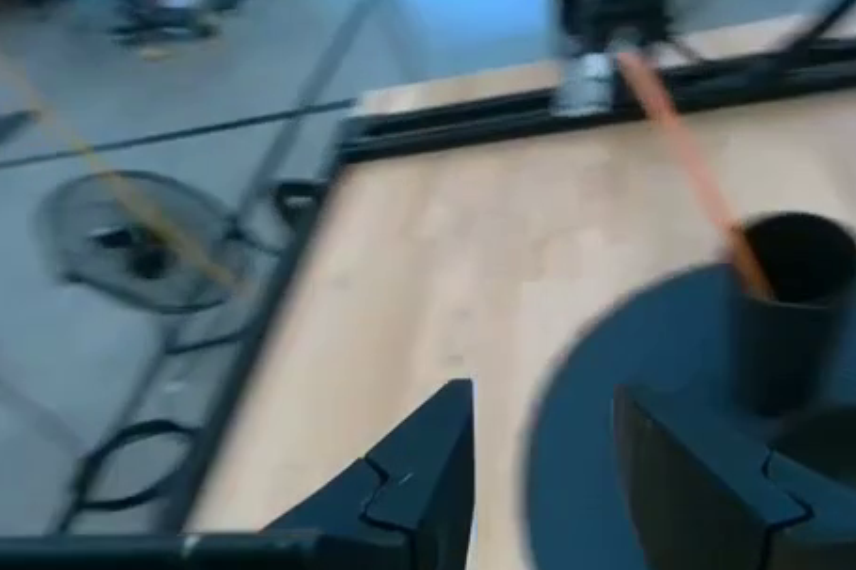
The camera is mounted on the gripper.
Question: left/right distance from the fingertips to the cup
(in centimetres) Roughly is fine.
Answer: Around 15 centimeters right.

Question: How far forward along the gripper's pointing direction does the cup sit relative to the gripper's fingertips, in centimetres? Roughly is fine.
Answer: Approx. 21 centimeters.

